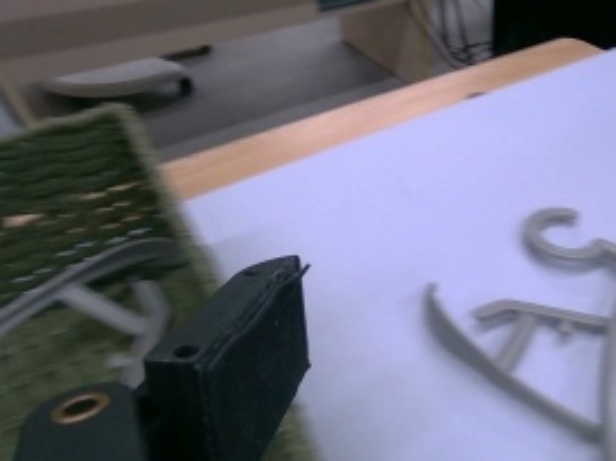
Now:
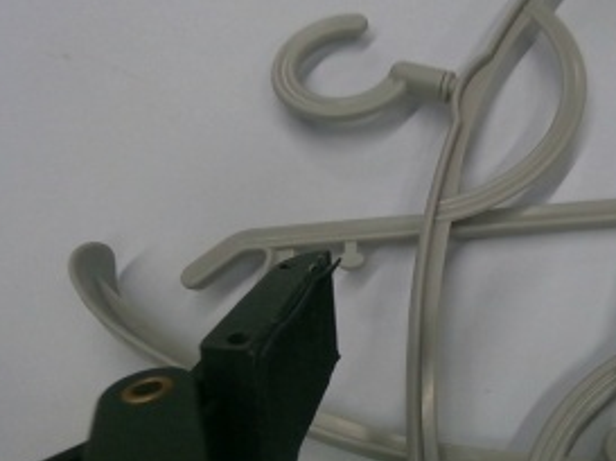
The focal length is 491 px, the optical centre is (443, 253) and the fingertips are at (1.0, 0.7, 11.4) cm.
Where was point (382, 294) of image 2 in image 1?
[578, 355]
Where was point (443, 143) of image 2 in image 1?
out of view
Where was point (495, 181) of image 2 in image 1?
out of view
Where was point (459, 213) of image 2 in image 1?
out of view
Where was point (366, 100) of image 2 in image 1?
[575, 252]
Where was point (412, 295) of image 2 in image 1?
[599, 357]
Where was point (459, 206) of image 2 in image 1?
out of view
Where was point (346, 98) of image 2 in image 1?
[564, 248]
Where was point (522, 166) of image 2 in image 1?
out of view
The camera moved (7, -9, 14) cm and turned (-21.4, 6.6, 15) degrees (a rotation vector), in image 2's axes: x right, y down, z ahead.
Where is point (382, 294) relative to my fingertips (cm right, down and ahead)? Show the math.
Same point in image 1: (578, 355)
Lens distortion: small
Without the rotation = (578, 355) rotated by (21.4, -6.6, -15) degrees = (517, 141)
Shift in y = 141 − 294 = -153 px
Pixels from centre = 141 − 253 = -112 px
Depth = (focal length × move down − pixels from centre × move ahead) ÷ shift = (491 × (-9) − (-112) × 14) ÷ (-153) = (-4419 − (-1568)) ÷ (-153) = -2851 ÷ (-153) = 18.6 cm
Right of the camera = (x − centre x) × depth ÷ focal length = (382 − 443) × 18.6 ÷ 491 = -2.3 cm
Down from the camera = (y − centre y) × depth ÷ focal length = (294 − 253) × 18.6 ÷ 491 = 1.6 cm
From the fingertips = (right, down, depth) − fingertips = (-2.3, 1.6, 18.6) − (1.0, 0.7, 11.4) = (-3.3, 0.9, 7.2) cm
Is that point where the fingertips would close? no
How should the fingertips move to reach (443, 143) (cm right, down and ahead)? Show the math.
Same point in image 1: out of view, so can't triangulate
Depth by eye ≈ 20.7 cm
Right of the camera = (x − centre x) × depth ÷ focal length = (443 − 443) × 20.7 ÷ 491 = 0.0 cm
Down from the camera = (y − centre y) × depth ÷ focal length = (143 − 253) × 20.7 ÷ 491 = -4.6 cm
From the fingertips = (right, down, depth) − fingertips = (0.0, -4.6, 20.7) − (1.0, 0.7, 11.4) = (-1.0, -5.3, 9.3) cm
Is that point where the fingertips would close? no
